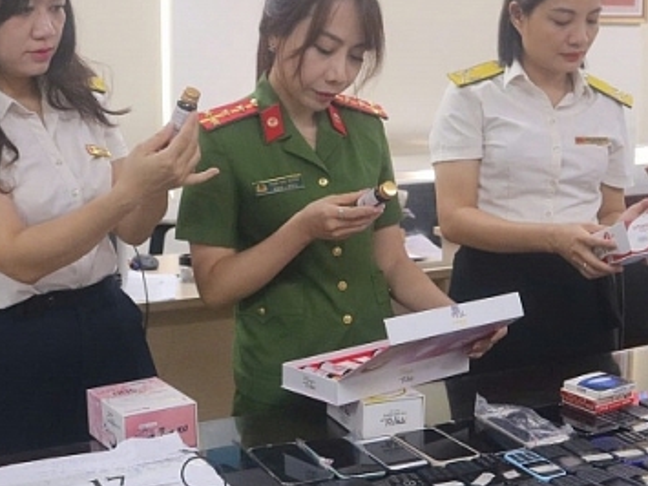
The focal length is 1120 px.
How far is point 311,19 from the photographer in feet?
5.40

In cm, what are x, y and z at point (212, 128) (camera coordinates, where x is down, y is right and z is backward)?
(-17, -17, -172)

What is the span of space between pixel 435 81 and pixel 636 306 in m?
2.61

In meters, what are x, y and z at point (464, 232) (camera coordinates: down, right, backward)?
(-0.02, 0.26, -2.09)

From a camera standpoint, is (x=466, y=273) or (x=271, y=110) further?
(x=466, y=273)

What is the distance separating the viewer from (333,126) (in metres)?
1.80

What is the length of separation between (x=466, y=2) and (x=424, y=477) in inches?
157

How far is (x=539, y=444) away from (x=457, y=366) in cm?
24

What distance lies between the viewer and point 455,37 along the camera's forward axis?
4984 mm

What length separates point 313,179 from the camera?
5.73ft

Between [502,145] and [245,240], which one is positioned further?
[502,145]

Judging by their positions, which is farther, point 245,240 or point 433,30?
point 433,30

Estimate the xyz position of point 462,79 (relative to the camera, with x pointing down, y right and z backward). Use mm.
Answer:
(-311, 265, -2146)

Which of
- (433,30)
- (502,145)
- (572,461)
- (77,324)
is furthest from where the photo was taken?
(433,30)

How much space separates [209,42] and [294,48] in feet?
9.49

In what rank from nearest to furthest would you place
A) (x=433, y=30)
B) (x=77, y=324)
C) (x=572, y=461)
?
1. (x=572, y=461)
2. (x=77, y=324)
3. (x=433, y=30)

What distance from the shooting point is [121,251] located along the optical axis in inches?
77.4

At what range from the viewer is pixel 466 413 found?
1.52 metres

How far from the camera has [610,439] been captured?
1.40 metres

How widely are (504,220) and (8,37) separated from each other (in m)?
0.97

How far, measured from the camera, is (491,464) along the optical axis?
131 cm

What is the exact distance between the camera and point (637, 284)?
2.50 m

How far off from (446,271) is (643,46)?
3.11m
